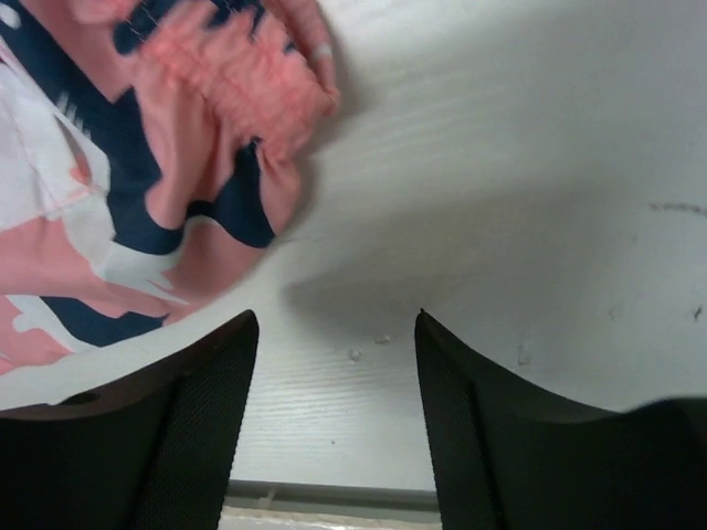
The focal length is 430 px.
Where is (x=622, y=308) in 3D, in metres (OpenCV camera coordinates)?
(0.083, 0.011, 0.133)

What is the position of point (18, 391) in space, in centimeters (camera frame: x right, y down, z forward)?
(-22.0, 7.8, 28.0)

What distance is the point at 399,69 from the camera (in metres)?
0.109

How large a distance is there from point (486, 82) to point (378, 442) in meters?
0.167

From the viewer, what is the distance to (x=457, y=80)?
10.7cm

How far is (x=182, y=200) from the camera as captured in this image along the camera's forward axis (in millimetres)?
125

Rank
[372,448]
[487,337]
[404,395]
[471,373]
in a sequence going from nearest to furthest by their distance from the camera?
[471,373] → [487,337] → [404,395] → [372,448]

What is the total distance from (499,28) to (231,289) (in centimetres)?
12.7

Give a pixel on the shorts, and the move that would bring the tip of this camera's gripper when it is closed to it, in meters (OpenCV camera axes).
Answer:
[132,166], offset (-0.059, -0.047, -0.024)

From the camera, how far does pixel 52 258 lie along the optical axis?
149 mm

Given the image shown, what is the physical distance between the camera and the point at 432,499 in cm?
22.9

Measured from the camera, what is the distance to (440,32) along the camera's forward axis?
0.334 feet

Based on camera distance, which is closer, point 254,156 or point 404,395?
point 254,156

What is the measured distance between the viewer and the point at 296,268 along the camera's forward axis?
0.513 feet

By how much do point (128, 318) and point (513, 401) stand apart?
152mm

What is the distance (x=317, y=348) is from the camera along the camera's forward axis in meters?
0.179

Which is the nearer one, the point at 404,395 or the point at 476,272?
the point at 476,272

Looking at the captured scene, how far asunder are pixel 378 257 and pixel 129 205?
0.079 meters
